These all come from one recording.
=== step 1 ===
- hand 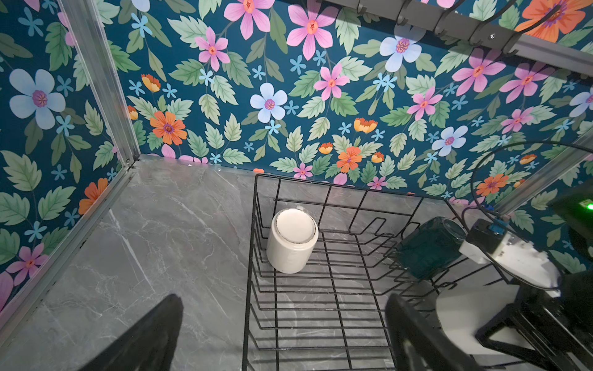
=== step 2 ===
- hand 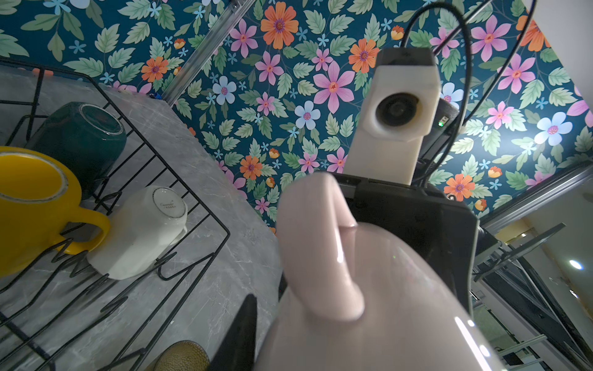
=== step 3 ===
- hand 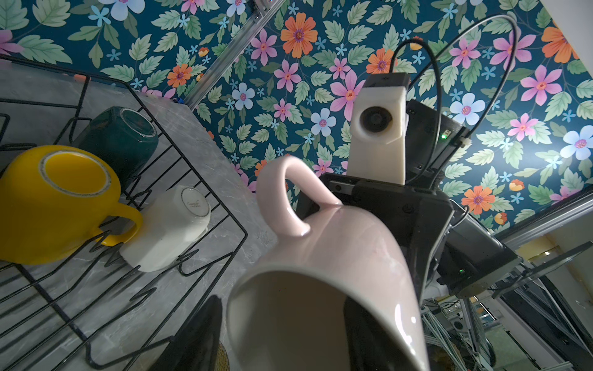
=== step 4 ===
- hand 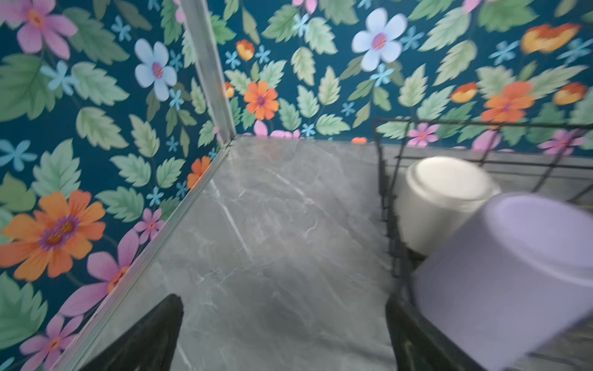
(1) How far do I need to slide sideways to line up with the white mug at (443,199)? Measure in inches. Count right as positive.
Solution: 6.1
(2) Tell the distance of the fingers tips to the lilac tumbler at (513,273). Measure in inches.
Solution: 5.1
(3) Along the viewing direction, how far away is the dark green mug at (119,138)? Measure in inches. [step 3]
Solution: 10.4
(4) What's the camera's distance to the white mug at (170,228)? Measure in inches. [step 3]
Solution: 10.4
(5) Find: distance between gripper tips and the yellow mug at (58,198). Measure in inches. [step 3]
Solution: 9.0
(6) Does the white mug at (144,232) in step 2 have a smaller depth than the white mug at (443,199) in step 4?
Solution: no
